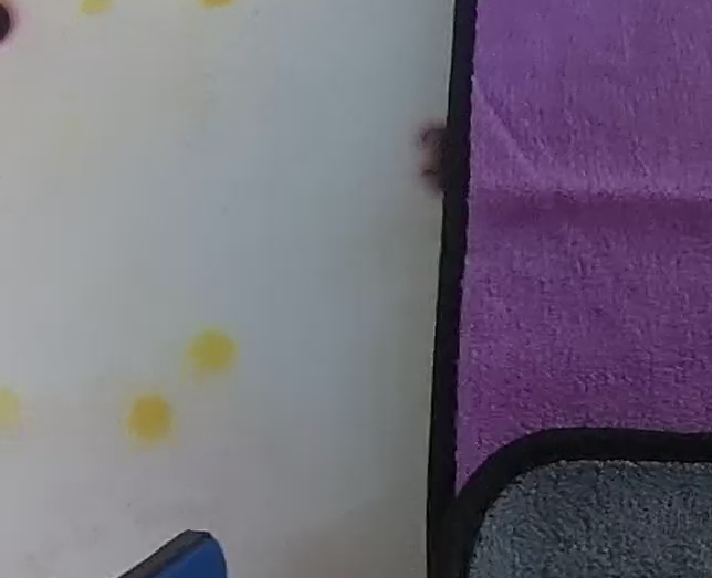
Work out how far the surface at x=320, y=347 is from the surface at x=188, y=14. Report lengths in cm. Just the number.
13.7
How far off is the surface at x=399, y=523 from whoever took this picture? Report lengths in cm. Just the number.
20.7
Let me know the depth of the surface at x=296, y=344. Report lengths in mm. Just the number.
230
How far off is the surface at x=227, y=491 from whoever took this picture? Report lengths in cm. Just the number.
21.6
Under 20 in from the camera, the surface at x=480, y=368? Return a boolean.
True
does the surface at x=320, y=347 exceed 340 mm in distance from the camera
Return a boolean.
False
